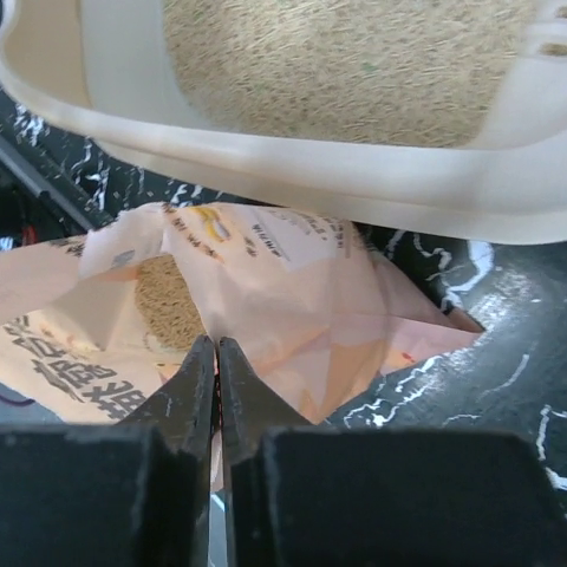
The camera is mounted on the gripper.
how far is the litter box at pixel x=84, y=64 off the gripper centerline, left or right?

For the litter box at pixel x=84, y=64: 9.6 cm to the left.

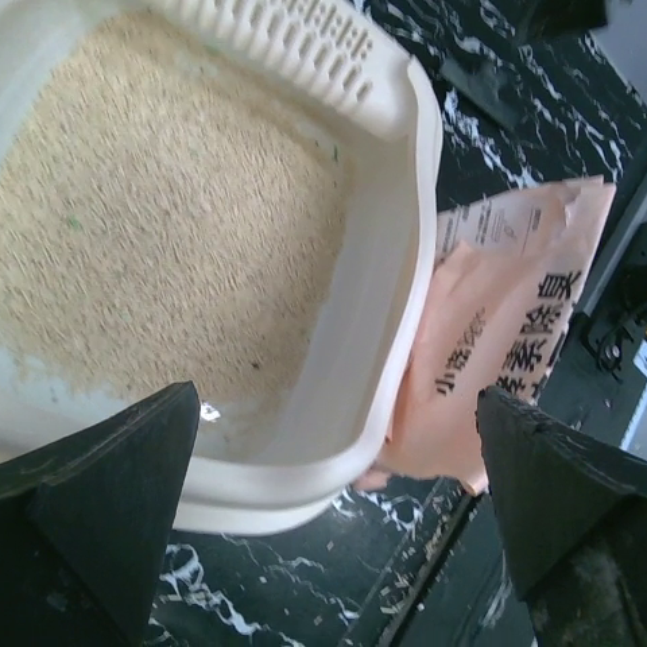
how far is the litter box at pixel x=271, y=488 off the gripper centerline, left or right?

For the litter box at pixel x=271, y=488: 2.8 cm to the left.

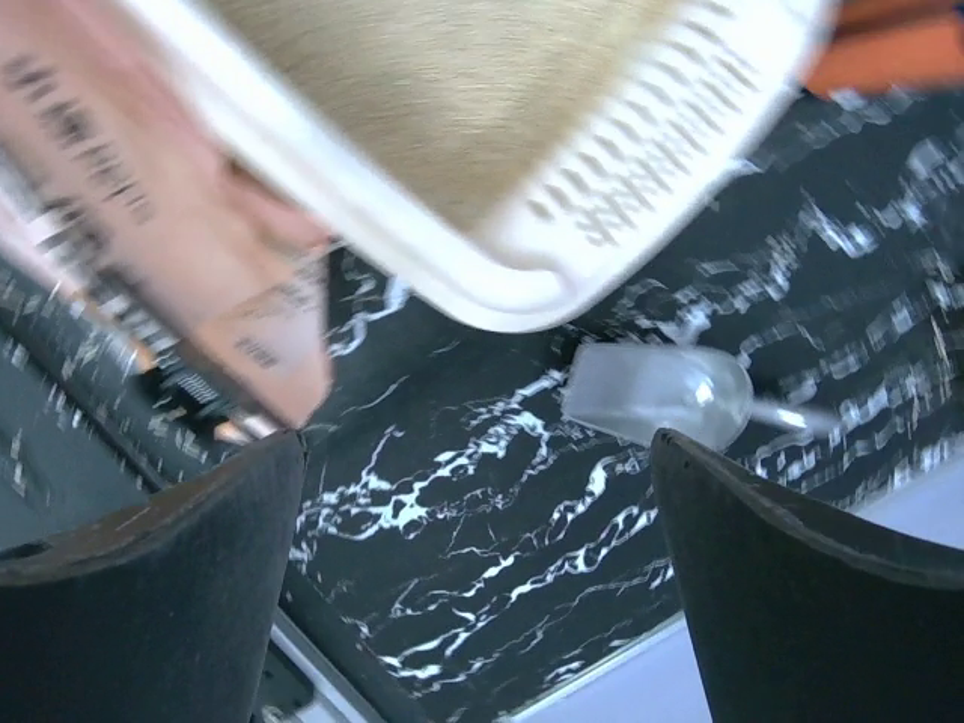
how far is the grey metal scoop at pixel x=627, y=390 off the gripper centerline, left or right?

For the grey metal scoop at pixel x=627, y=390: 10.6 cm to the right.

